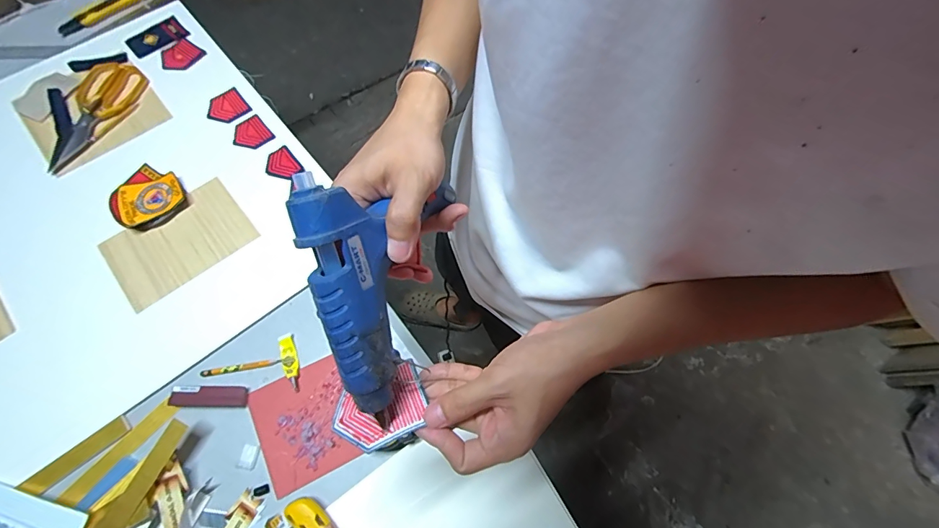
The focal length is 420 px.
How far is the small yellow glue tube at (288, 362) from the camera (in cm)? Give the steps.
Edge pixels: (285, 335), (295, 391)
Actual span parallel to the image plane: about 7.9 cm
Apparent span = sqrt((295 - 285)^2 + (391 - 335)^2) = 57 px
Depth = focal length * actual span / apparent span = 420 * 7.9 / 57 = 58.2 cm
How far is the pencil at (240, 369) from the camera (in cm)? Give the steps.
Edge pixels: (199, 374), (281, 361)
Actual span parallel to the image plane: about 11.5 cm
Apparent span = sqrt((281 - 199)^2 + (374 - 361)^2) = 83 px
Depth = focal length * actual span / apparent span = 420 * 11.5 / 83 = 58.2 cm
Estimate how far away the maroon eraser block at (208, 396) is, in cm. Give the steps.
Edge pixels: (169, 396), (248, 396)
Actual span parallel to the image plane: about 10.5 cm
Apparent span = 248 - 169 = 79 px
Depth = focal length * actual span / apparent span = 420 * 10.5 / 79 = 55.8 cm
